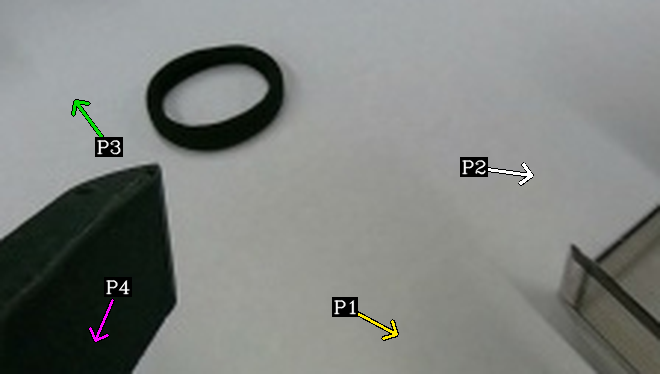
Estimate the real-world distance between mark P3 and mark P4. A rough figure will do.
18 centimeters
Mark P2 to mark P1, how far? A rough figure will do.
6 centimeters
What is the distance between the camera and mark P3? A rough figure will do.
24 centimeters
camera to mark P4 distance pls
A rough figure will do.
8 centimeters
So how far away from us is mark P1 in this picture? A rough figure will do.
17 centimeters
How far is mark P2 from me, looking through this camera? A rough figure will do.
19 centimeters
